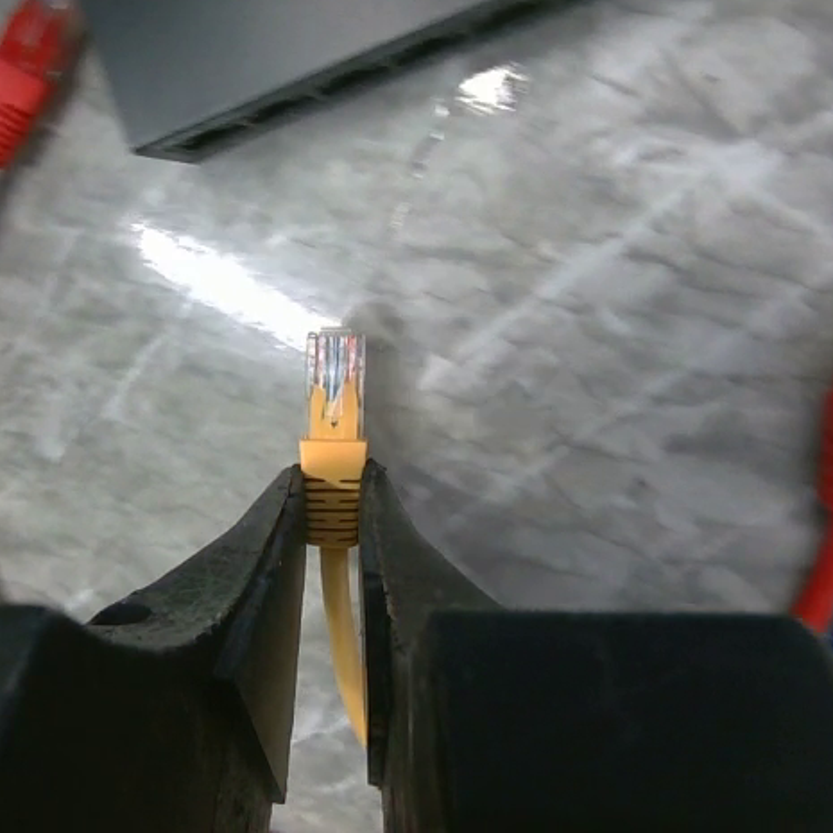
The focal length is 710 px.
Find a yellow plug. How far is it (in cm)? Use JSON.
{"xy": [334, 448], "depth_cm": 13.8}
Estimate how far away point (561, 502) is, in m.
0.151
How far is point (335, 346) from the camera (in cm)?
13.8
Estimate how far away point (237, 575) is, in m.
0.087
